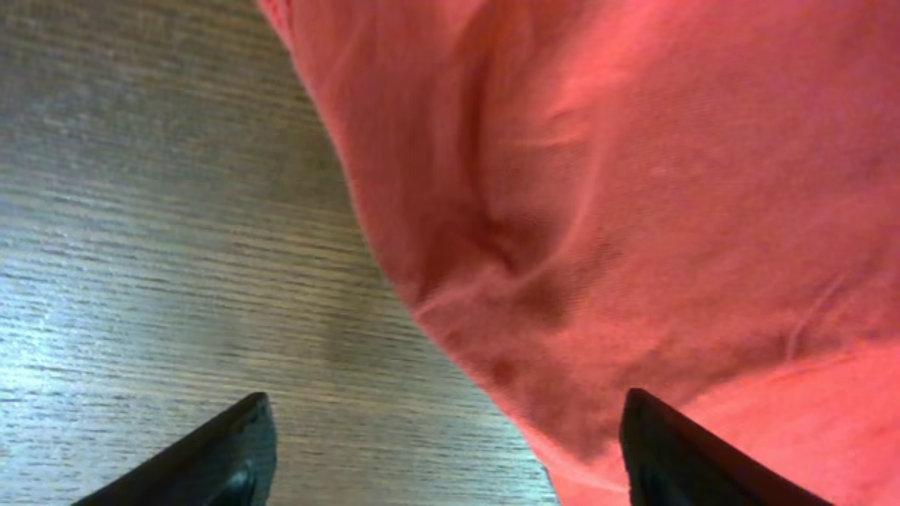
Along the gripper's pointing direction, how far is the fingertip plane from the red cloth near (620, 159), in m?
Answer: 0.031 m.
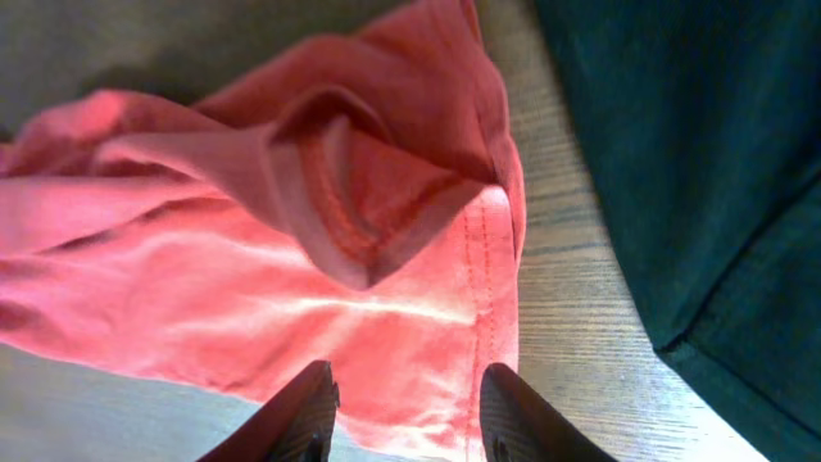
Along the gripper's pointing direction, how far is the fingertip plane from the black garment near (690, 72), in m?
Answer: 0.032 m.
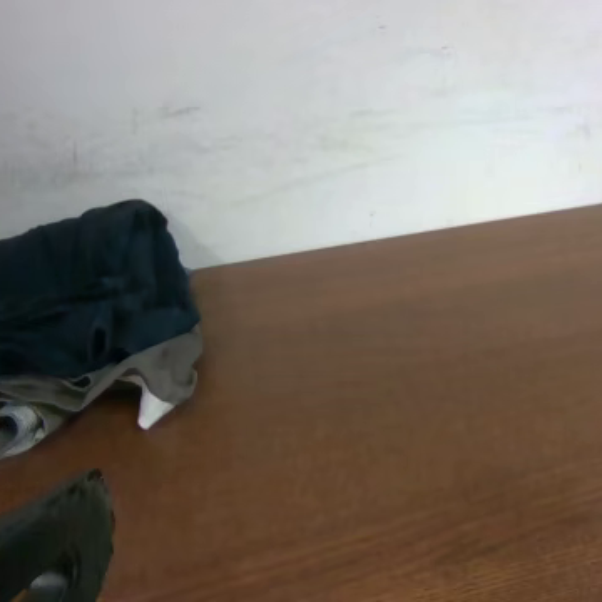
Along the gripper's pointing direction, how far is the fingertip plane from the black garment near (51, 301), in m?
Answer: 0.290 m.
